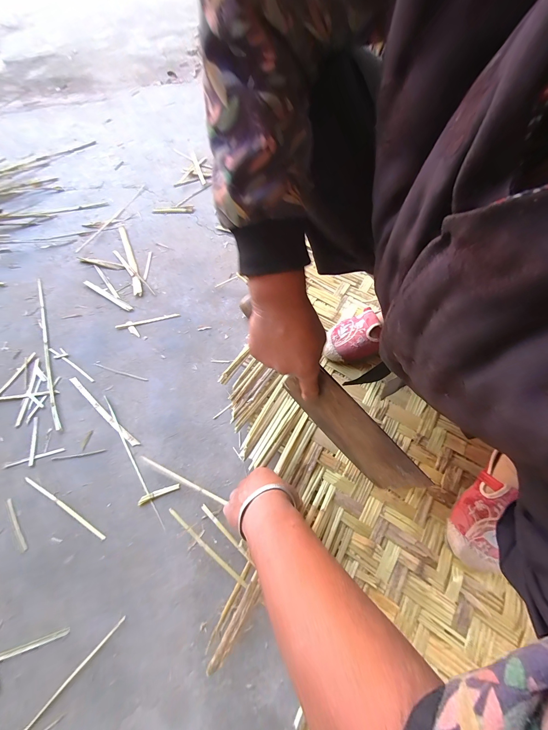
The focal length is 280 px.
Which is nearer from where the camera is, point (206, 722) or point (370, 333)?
point (206, 722)

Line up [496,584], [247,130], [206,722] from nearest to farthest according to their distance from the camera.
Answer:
[247,130], [206,722], [496,584]

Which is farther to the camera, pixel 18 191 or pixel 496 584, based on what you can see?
pixel 18 191

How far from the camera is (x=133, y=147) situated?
100.4 centimetres

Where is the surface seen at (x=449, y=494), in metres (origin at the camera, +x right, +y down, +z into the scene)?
(0.265, 0.196, 0.419)

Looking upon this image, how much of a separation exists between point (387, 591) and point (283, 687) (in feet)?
0.535

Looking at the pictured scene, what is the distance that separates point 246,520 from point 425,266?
270 mm

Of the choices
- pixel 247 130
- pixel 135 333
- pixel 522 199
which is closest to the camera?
pixel 522 199

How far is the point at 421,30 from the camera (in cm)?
11.4

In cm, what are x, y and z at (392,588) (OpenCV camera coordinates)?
(15.5, 29.3, 36.3)

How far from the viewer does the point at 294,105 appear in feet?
0.676

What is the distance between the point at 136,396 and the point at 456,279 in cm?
53.0

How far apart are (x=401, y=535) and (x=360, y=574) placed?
0.257 ft

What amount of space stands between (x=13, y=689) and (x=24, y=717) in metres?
0.033

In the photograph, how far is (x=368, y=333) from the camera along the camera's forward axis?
489 mm

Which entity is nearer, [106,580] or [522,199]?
[522,199]

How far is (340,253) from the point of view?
0.395m

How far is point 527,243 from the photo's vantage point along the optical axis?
0.089m

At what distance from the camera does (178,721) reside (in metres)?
0.312

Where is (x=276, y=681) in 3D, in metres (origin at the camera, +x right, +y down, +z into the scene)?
(0.004, 0.372, 0.326)

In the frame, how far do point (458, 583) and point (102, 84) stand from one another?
2.372m

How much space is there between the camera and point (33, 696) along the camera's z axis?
1.069 feet

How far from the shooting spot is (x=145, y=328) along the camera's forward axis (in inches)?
23.29
